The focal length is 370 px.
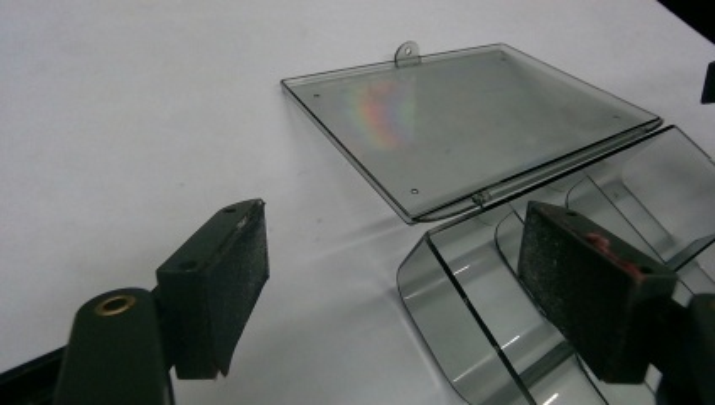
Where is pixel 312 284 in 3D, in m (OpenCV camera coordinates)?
(-0.019, 0.034, 0.155)

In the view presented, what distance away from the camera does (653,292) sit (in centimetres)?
6.1

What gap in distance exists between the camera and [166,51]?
0.202 meters

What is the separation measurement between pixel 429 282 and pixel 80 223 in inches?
5.47

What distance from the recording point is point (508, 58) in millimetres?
282

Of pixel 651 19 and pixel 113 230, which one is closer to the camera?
pixel 113 230

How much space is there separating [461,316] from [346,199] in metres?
0.081

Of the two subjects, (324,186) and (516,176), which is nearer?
(516,176)

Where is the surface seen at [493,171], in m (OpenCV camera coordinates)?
(0.079, -0.019, 0.214)

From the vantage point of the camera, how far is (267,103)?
20.0 centimetres

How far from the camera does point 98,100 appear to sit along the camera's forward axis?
17.5 cm

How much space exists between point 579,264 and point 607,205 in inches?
7.28

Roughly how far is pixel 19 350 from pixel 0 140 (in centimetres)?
9.1

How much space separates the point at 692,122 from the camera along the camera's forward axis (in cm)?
30.0

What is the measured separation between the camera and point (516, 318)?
6.62 inches

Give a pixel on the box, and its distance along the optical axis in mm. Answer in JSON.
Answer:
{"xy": [471, 336], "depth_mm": 121}

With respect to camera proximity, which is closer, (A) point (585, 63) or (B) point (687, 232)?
(B) point (687, 232)

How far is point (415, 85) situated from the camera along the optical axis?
9.36 inches
